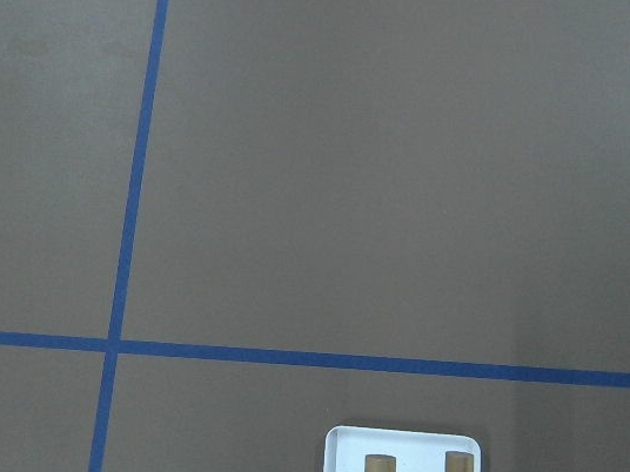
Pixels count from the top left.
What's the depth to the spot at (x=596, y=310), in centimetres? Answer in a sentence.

The camera is separated from the spot at (x=596, y=310) by 38.3 cm.

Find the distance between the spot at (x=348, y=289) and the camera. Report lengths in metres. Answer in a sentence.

Looking through the camera, the spot at (x=348, y=289) is about 0.406 m away.

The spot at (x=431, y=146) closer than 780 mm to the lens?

Yes

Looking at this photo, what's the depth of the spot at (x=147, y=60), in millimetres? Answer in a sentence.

The spot at (x=147, y=60) has a depth from the camera of 469 mm.

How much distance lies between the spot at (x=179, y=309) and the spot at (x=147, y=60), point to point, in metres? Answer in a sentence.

Between the spot at (x=179, y=309) and the spot at (x=147, y=60), the distance is 0.214 m.

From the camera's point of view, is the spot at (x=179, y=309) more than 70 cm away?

No

